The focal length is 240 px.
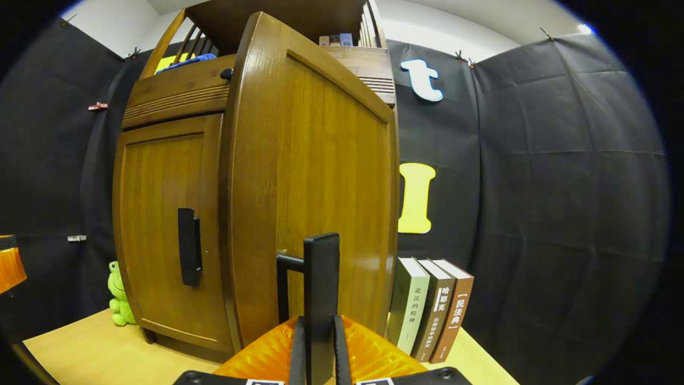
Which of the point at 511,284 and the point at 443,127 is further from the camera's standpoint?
the point at 443,127

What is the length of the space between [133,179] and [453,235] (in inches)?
44.47

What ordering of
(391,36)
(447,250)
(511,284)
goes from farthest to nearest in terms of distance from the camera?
(391,36) → (447,250) → (511,284)

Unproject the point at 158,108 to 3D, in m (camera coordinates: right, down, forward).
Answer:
(-0.360, -0.206, 0.345)

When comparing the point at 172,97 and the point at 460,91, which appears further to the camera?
the point at 460,91

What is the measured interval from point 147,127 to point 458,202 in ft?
3.663

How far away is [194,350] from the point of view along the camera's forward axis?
0.380m

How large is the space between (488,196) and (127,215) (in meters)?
1.247

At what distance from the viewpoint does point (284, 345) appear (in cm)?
9.1

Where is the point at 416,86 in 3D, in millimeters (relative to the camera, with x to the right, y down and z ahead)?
(359, -566, 982)

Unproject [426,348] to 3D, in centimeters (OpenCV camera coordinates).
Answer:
(20.9, 39.6, 41.1)

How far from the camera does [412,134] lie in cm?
97.1

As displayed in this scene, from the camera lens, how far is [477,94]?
39.73 inches

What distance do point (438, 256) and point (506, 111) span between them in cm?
81.2

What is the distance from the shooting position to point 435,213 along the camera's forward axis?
0.960 meters

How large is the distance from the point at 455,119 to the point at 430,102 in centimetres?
14.7

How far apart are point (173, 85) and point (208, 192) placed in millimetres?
287

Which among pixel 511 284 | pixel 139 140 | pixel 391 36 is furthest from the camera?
pixel 391 36

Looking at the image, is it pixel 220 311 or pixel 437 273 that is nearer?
pixel 220 311

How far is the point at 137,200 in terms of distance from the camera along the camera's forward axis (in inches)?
13.13

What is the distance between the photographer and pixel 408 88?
987mm

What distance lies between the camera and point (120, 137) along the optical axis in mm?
331

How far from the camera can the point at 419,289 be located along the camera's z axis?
1.418ft
